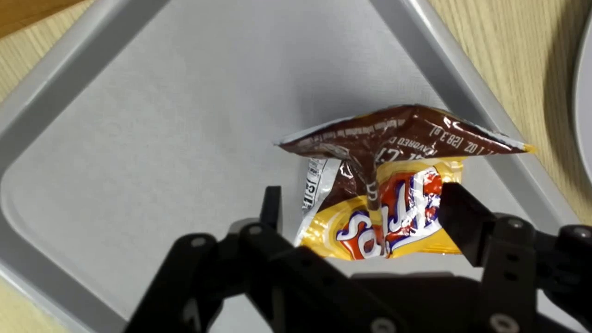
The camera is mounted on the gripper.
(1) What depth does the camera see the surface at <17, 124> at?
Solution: ~192 mm.
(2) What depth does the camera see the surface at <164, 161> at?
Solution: ~213 mm.
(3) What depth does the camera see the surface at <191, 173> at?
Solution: ~216 mm.
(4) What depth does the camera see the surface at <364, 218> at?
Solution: ~198 mm.
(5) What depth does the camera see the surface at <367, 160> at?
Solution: ~152 mm.
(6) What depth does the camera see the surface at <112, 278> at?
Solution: ~237 mm.
